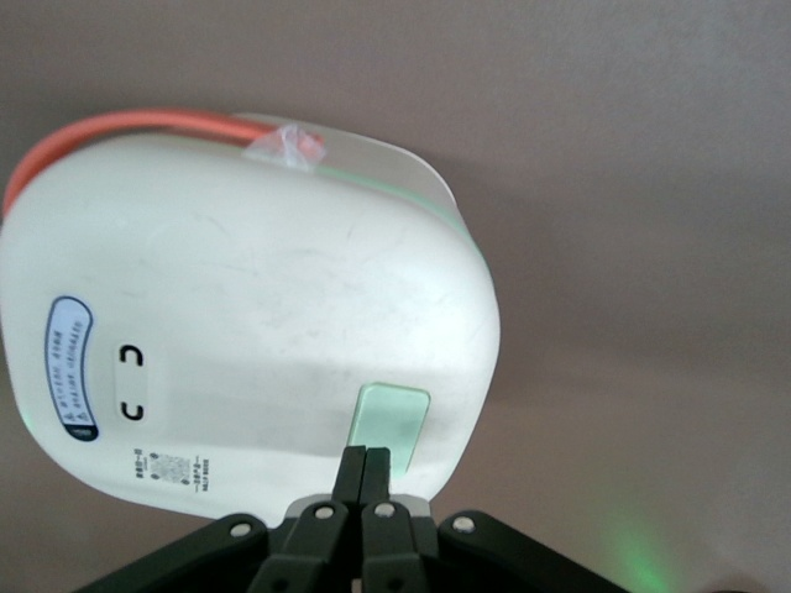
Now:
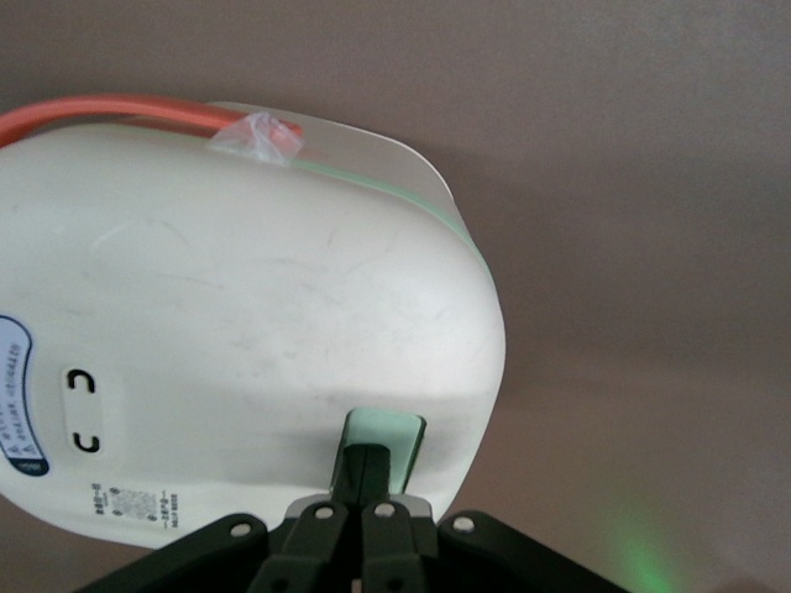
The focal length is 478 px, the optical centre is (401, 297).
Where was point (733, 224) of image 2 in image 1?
[718, 229]
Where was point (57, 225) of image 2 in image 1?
[118, 221]
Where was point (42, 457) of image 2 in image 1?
[93, 424]
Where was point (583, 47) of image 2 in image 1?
[577, 65]
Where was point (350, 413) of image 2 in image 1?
[363, 387]
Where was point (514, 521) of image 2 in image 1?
[513, 514]
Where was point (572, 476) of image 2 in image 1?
[568, 469]
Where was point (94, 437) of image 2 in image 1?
[139, 407]
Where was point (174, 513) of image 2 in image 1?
[205, 477]
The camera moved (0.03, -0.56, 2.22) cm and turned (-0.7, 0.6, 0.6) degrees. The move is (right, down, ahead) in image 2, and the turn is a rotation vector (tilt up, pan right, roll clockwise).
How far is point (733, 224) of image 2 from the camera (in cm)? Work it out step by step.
In image 1: (718, 229)
Lens distortion: small
With the camera's turn undone = (718, 229) rotated by (0.7, -0.6, -0.6) degrees = (711, 220)
Disparity in x = 711 - 733 = -22 px
Pixels from centre = 711 - 401 = 310 px
Depth = (focal length * move right - pixels from centre * move ahead) / disparity = (478 * 0.03 - 310 * 2.22) / (-22) = (14.34 - 688.2) / (-22) = -673.86 / (-22) = 30.6 cm
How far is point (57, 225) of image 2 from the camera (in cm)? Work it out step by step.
In image 1: (118, 221)
Lens distortion: small
With the camera's turn undone = (118, 221) rotated by (0.7, -0.6, -0.6) degrees = (110, 218)
Disparity in x = 110 - 57 = 53 px
Pixels from centre = 110 - 401 = -291 px
Depth = (focal length * move right - pixels from centre * move ahead) / disparity = (478 * 0.03 - (-291) * 2.22) / 53 = (14.34 - (-646.02)) / 53 = 660.36 / 53 = 12.5 cm
